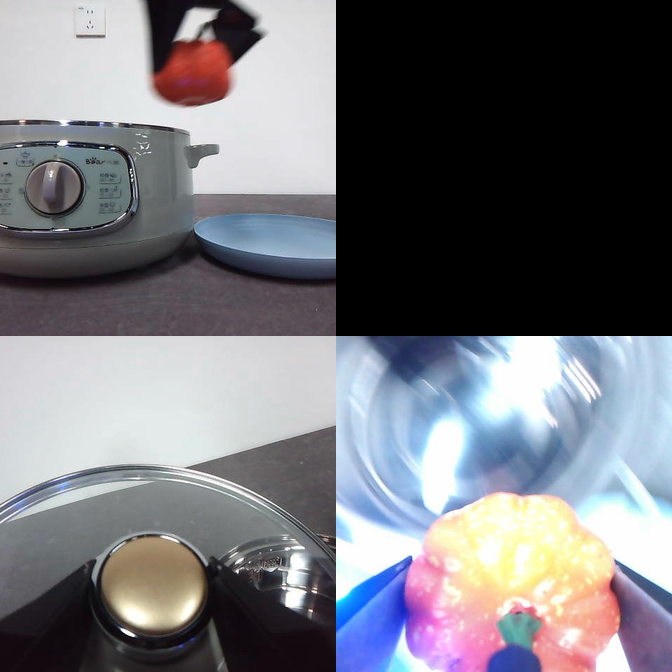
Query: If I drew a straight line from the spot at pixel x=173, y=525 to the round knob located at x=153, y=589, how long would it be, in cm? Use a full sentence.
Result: Taking depth into account, the spot at pixel x=173, y=525 and the round knob located at x=153, y=589 are 61.4 centimeters apart.
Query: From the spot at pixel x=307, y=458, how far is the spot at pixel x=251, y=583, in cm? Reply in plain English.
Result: Straight-line distance, the spot at pixel x=307, y=458 to the spot at pixel x=251, y=583: 57.2 centimeters.
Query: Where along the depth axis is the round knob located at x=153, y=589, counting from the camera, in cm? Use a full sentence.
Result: The distance from the camera to the round knob located at x=153, y=589 is 10.2 centimeters.
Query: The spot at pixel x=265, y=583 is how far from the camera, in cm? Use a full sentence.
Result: The estimated depth of the spot at pixel x=265, y=583 from the camera is 37.2 centimeters.
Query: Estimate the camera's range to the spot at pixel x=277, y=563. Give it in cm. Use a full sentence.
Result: The spot at pixel x=277, y=563 appears at a camera distance of 36.4 centimeters.
